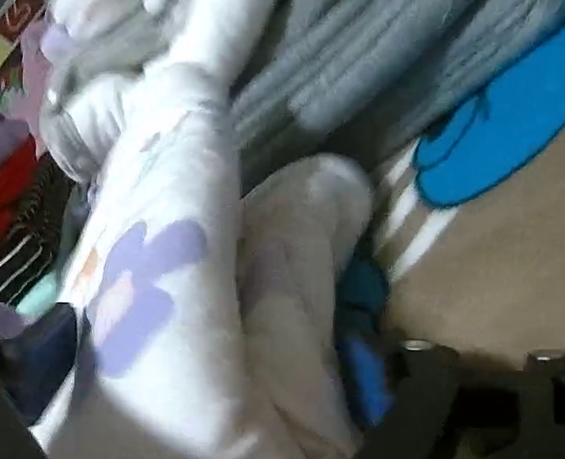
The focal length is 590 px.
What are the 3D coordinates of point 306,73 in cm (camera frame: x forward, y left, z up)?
(18.5, -0.8, 5.0)

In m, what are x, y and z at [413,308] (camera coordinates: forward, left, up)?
(0.155, -0.035, -0.021)

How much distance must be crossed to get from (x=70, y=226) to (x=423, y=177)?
255mm

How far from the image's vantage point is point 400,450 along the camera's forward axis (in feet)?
0.223

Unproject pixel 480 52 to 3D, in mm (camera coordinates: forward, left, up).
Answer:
(170, -63, 53)

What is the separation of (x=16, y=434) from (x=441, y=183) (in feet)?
0.469

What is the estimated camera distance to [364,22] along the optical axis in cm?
17.5

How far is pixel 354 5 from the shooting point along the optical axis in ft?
0.574

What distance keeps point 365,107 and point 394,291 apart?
64 mm

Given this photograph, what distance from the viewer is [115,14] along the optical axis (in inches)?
8.49

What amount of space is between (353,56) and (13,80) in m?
1.610

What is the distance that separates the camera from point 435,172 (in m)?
0.180

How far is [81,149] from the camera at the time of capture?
0.222 metres

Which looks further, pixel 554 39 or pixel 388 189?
pixel 388 189

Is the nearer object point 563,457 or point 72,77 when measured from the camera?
point 563,457

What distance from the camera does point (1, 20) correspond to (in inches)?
57.63

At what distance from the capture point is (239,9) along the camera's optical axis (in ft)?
0.588

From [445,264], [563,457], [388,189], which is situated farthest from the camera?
[388,189]

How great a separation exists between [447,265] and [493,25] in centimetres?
7.4

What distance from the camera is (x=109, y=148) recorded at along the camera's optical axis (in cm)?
21.1

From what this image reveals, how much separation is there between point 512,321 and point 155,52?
15.0 cm

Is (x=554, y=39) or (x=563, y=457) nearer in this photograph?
(x=563, y=457)

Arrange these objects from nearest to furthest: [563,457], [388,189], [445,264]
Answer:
[563,457], [445,264], [388,189]
